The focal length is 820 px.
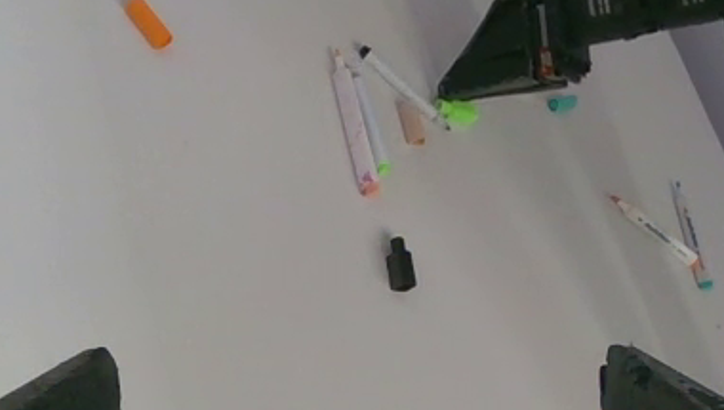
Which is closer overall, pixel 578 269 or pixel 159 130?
pixel 159 130

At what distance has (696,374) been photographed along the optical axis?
0.668m

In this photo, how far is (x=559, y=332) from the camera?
1.921 feet

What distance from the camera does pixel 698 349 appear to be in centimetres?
68.8

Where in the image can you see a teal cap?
(563, 102)

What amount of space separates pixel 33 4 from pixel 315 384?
25.3 cm

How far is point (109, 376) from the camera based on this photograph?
0.144 metres

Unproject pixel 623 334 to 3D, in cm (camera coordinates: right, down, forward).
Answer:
(20.4, 10.1, 63.1)

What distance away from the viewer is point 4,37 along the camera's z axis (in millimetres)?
424

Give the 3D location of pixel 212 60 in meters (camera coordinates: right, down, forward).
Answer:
(-0.090, -0.087, 0.502)

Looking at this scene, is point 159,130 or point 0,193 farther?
point 159,130

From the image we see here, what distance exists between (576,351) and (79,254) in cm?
36.0

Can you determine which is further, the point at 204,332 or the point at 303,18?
the point at 303,18

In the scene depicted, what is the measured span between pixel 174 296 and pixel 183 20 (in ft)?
0.596

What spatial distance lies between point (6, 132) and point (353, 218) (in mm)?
207

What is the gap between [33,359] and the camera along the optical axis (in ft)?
1.175

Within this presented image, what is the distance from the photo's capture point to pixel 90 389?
0.429ft

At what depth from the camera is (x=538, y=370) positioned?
1.814ft
